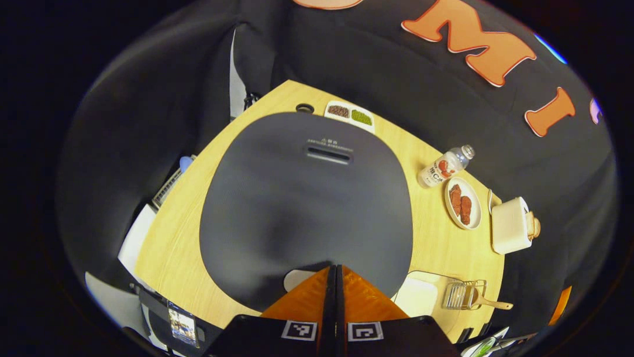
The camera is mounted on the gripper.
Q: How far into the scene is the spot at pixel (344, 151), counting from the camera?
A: Around 208 mm
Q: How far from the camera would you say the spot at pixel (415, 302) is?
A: Around 295 mm
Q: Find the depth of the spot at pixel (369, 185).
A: Around 196 mm
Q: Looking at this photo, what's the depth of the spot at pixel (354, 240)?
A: Around 161 mm
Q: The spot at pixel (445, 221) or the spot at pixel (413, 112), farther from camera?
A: The spot at pixel (413, 112)
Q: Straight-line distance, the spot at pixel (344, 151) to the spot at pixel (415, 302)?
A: Around 416 mm
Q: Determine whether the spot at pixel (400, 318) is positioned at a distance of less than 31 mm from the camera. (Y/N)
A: N
